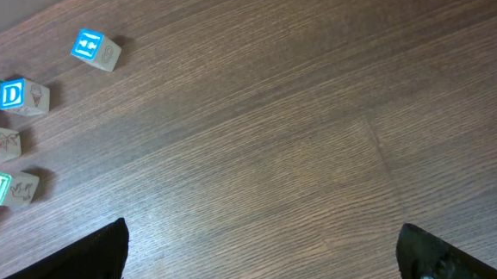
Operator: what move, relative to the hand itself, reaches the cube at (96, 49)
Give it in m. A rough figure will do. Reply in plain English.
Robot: The arm brings its fingertips to the cube at (96, 49) by translating the gripper 0.17 m left, 0.03 m up and 0.22 m forward.
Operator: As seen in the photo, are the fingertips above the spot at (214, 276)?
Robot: Yes.
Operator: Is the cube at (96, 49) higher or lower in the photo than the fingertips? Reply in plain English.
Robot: In the photo, the cube at (96, 49) appears higher than the fingertips.
